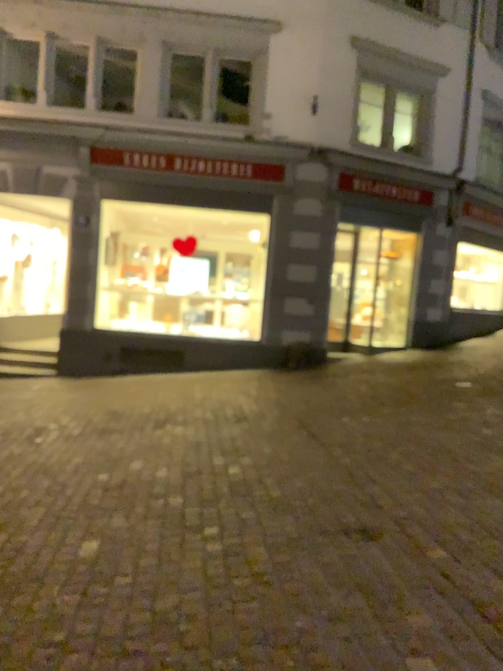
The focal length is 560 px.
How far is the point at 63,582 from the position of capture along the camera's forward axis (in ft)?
8.34

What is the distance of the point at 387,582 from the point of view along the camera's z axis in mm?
2439

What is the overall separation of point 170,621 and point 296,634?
50cm

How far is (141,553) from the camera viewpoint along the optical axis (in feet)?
9.22

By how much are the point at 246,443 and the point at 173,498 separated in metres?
1.33

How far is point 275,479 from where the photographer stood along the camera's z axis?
383cm

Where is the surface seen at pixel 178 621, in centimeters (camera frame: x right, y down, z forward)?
(-28, 114, 220)

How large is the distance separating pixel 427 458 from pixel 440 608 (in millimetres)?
2028

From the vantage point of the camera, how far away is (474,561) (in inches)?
103

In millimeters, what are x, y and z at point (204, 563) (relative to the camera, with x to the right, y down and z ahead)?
(-219, 1115, 2668)

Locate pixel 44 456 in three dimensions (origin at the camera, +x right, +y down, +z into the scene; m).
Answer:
(-1.70, 1.06, 4.66)

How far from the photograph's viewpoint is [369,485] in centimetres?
366

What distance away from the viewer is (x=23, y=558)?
2795 millimetres

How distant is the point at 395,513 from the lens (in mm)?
3193

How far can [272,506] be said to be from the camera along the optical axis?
3.36 m
